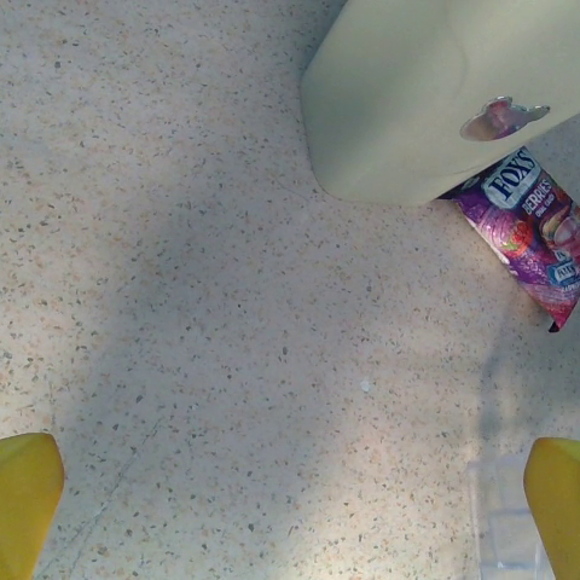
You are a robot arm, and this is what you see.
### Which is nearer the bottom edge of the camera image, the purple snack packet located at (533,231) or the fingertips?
the fingertips

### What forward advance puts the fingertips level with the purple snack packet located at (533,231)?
31 cm

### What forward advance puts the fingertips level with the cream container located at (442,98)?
21 cm

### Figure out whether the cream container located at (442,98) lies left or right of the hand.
right

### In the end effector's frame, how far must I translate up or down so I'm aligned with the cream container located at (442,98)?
5 cm up

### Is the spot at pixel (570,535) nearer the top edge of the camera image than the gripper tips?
no

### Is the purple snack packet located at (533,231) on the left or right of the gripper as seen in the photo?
right

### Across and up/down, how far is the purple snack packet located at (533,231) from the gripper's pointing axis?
20 cm right, 6 cm down

